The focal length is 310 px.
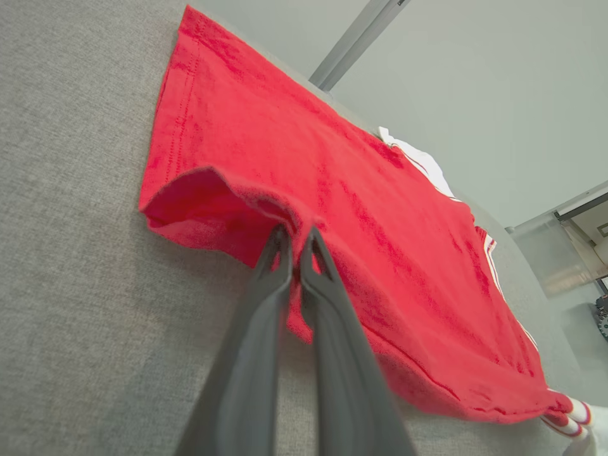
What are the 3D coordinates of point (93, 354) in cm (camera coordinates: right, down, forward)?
(-7.9, 4.8, 11.2)

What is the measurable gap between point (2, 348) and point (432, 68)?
31.33 inches

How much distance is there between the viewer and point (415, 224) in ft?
1.02

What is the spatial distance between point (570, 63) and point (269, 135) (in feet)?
2.67

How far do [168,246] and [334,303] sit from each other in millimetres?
102

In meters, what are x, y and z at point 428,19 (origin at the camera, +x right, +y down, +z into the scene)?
(0.243, -0.406, 0.597)

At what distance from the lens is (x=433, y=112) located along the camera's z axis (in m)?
0.77

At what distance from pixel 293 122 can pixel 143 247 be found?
0.17 metres

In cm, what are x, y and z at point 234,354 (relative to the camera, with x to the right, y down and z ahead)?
(-1.4, 2.5, 6.1)

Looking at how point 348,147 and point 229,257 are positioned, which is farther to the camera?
point 348,147

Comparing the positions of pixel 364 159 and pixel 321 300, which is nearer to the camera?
pixel 321 300

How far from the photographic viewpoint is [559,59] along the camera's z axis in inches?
26.36

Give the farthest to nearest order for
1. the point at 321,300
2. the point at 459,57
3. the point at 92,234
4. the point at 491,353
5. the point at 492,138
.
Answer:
the point at 492,138, the point at 459,57, the point at 491,353, the point at 92,234, the point at 321,300

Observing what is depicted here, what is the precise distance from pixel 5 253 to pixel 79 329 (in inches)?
1.55

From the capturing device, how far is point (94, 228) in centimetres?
12.9

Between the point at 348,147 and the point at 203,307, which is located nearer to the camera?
the point at 203,307

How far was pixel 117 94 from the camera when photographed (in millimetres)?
168

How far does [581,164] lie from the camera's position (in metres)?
0.94

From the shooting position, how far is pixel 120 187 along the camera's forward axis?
144 millimetres

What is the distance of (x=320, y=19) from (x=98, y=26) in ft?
1.65

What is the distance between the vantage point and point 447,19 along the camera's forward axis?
1.959ft

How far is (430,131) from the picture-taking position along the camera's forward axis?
2.670ft

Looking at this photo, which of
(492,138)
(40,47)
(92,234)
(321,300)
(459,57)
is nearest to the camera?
(321,300)
